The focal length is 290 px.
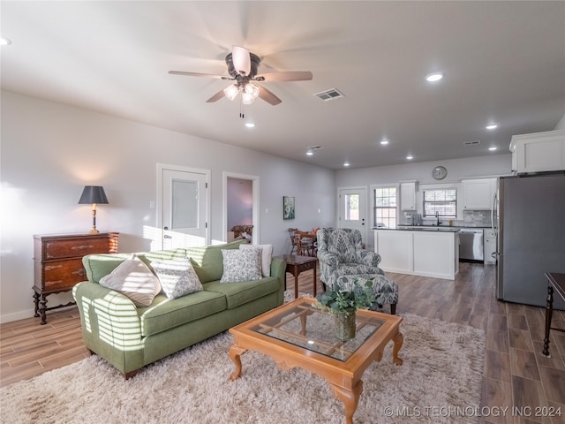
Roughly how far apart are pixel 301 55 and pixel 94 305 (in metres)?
2.71

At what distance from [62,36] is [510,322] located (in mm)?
5154

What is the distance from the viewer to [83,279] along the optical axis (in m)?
3.51

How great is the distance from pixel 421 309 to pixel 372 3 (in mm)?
3381

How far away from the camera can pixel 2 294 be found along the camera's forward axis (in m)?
3.32

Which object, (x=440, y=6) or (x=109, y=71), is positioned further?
(x=109, y=71)

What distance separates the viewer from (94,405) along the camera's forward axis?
1878 millimetres

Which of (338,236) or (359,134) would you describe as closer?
(338,236)

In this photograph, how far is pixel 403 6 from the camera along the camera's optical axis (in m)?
1.91

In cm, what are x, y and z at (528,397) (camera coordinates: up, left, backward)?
(-127, -169, -197)

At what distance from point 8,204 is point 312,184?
653cm

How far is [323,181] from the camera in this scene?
895cm

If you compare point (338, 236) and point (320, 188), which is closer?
point (338, 236)

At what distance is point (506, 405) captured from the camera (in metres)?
1.88

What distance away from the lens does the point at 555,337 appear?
2869 millimetres

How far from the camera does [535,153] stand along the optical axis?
12.6 ft

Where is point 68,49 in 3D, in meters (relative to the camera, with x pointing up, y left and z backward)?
(1.37, 1.81, -2.43)

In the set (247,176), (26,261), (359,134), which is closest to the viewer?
(26,261)

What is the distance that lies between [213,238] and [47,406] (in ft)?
12.3

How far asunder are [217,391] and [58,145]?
3601 millimetres

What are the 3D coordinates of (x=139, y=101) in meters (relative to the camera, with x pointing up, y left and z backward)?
(1.38, 1.78, -3.56)

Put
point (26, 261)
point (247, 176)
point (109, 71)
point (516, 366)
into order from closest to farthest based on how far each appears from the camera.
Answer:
1. point (516, 366)
2. point (109, 71)
3. point (26, 261)
4. point (247, 176)

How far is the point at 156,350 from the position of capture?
7.50 feet
